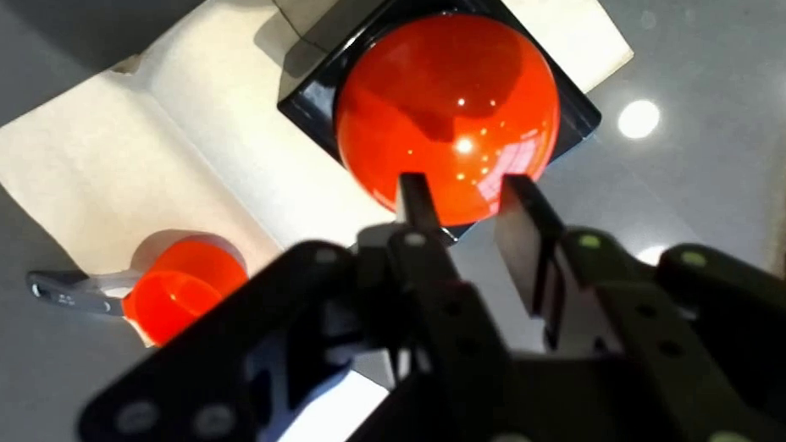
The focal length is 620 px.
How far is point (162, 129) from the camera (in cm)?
33.7
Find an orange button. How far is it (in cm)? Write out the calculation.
Pixel: (449, 106)
Edges: (363, 186), (534, 46)
Span in pixels = √((534 − 363)² + (186 − 46)²) = 221 px
Actual span ≈ 8.4 cm
Distance = focal length × actual span ÷ span in pixels = 620 × 8.4 ÷ 221 = 23.6 cm
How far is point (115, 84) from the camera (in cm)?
32.4
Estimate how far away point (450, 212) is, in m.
0.240
